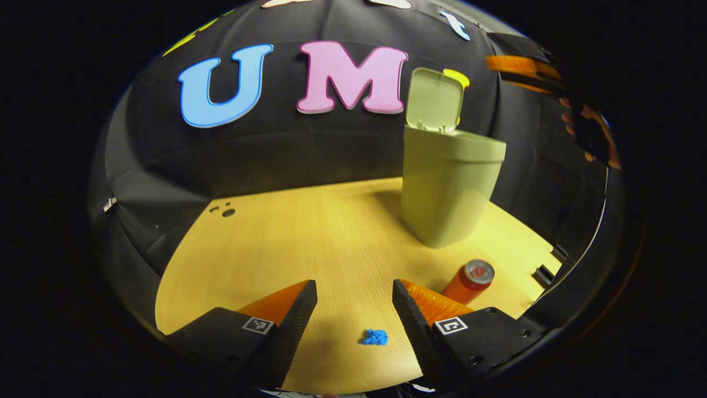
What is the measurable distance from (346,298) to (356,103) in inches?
21.78

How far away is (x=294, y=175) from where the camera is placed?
1.977 feet

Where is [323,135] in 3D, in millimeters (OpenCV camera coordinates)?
(-93, -223, 518)

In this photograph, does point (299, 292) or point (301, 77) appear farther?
point (301, 77)

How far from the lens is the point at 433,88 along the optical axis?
336mm

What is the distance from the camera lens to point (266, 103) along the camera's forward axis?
386 millimetres

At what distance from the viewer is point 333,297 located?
0.871ft

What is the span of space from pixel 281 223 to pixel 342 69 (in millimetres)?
525

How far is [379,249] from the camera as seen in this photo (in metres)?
0.38

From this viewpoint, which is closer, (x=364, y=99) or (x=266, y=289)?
(x=266, y=289)

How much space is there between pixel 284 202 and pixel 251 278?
0.33 m

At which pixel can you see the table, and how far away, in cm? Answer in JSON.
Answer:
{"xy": [307, 232], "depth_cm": 43.1}

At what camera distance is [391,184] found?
689 mm

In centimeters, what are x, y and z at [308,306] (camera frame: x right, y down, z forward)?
(-3.3, 8.9, 10.6)

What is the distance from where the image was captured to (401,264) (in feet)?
1.10

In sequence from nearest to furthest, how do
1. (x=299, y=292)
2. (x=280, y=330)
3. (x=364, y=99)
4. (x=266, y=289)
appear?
(x=280, y=330)
(x=299, y=292)
(x=266, y=289)
(x=364, y=99)

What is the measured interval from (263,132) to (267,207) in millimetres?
269

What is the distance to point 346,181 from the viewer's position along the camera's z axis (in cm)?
68.1
